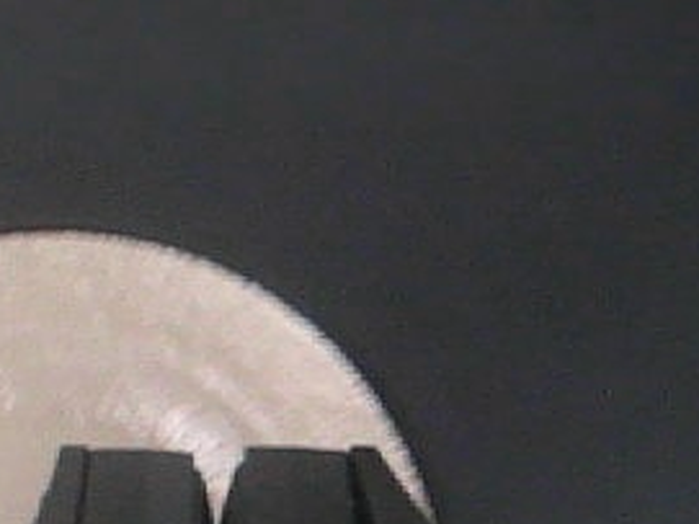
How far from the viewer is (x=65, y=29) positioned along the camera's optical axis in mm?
472

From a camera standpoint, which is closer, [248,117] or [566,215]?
[566,215]

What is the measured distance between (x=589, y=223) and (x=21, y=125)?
0.20 metres

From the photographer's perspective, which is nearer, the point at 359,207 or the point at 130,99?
the point at 359,207

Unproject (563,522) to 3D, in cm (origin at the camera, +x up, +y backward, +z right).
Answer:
(-7.1, -36.4, 5.8)

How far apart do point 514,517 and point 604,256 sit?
3.56 inches

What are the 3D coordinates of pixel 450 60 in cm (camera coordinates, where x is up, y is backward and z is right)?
(7.1, -45.4, 3.5)

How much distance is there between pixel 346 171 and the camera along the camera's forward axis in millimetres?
430

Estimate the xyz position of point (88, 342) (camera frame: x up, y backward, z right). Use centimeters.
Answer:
(-2.3, -35.4, -7.3)

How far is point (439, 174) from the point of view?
427 mm

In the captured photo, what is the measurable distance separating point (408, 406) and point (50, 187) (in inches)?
5.75

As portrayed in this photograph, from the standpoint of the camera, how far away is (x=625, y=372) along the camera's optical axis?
1.267 feet

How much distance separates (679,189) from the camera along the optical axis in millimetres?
420

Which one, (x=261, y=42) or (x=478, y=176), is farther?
(x=261, y=42)

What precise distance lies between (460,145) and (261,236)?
74 mm

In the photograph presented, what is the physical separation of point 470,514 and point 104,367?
11.0 centimetres

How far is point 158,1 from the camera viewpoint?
478 mm

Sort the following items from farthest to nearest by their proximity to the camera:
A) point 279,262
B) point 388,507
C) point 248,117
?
point 248,117
point 279,262
point 388,507

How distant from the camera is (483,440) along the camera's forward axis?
0.38 metres

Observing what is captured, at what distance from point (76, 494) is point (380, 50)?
36.0cm

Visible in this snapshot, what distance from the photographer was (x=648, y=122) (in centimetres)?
43.4

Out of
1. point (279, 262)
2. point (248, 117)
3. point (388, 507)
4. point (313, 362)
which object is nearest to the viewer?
point (388, 507)

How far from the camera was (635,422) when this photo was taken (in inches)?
14.90
